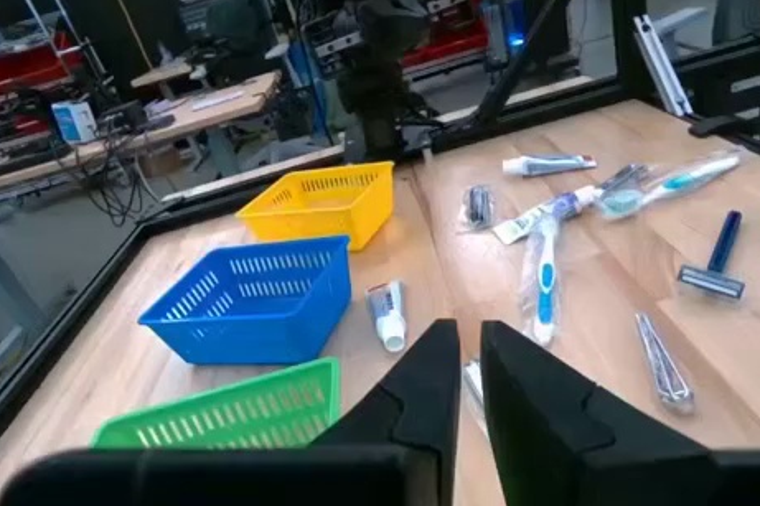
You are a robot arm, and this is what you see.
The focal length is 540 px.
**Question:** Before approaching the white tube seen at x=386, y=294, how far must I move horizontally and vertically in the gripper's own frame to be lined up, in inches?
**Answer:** left 1.6 inches; down 5.1 inches

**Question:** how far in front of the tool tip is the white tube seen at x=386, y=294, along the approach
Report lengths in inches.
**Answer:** 12.4 inches

